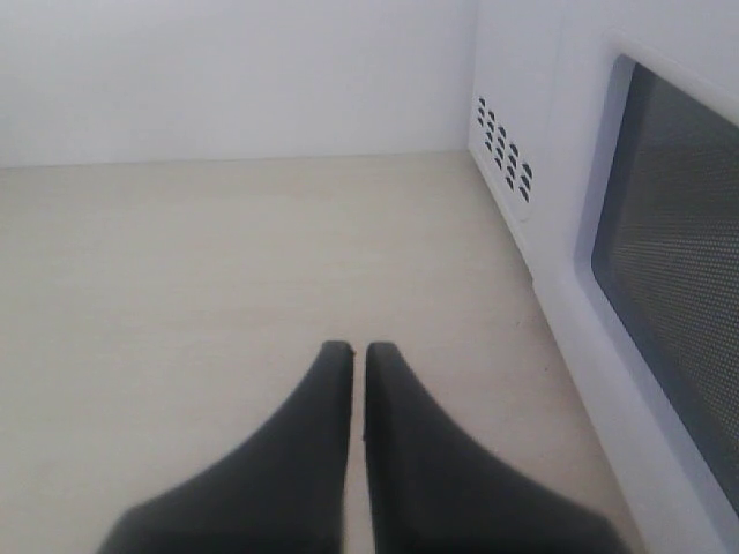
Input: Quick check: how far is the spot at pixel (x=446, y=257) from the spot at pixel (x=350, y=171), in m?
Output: 0.198 meters
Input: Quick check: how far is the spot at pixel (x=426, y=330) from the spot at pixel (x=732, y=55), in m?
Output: 0.258 meters
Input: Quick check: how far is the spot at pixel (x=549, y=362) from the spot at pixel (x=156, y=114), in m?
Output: 0.486 meters
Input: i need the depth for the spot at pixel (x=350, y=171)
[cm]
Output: 63.1 centimeters
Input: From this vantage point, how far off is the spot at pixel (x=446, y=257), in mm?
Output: 480 millimeters
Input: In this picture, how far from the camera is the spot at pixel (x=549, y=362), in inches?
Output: 14.8 inches
